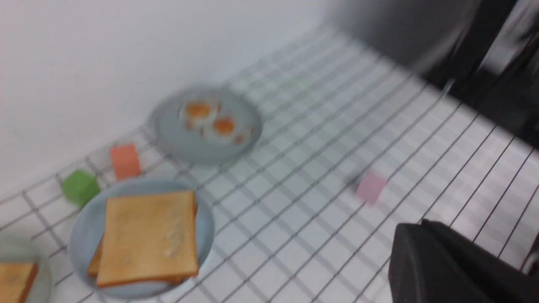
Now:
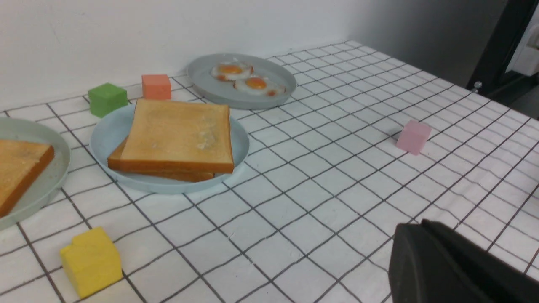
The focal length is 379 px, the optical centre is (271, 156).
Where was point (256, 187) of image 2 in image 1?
[221, 278]
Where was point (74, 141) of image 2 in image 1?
[53, 244]
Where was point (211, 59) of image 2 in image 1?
[178, 103]
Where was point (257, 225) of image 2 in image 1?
out of view
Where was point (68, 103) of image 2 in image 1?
[43, 188]
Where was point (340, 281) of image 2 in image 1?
out of view
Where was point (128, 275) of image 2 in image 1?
out of view
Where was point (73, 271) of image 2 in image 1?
out of view
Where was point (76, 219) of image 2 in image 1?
out of view
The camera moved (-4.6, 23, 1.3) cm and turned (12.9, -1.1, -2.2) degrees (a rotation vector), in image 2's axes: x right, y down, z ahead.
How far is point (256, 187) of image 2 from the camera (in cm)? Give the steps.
Match in image 1: (221, 278)
Lens distortion: small
Without the rotation = (221, 278) rotated by (-12.9, 1.1, 2.2) degrees = (217, 379)
Shift in y = 379 - 187 = 192 px
Pixels from centre = 379 - 156 = 223 px
Depth = (focal length * move down - pixels from centre * move ahead) / shift = (379 * 23 - 223 * 1.3) / 192 = (8717 - 289.9) / 192 = 8427.1 / 192 = 43.9 cm
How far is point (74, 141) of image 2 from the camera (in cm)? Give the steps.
Match in image 1: (53, 244)
Lens distortion: small
Without the rotation = (53, 244) rotated by (-12.9, 1.1, 2.2) degrees = (41, 330)
Shift in y = 330 - 141 = 189 px
Pixels from centre = 330 - 156 = 174 px
Depth = (focal length * move down - pixels from centre * move ahead) / shift = (379 * 23 - 174 * 1.3) / 189 = (8717 - 226.2) / 189 = 8490.8 / 189 = 44.9 cm
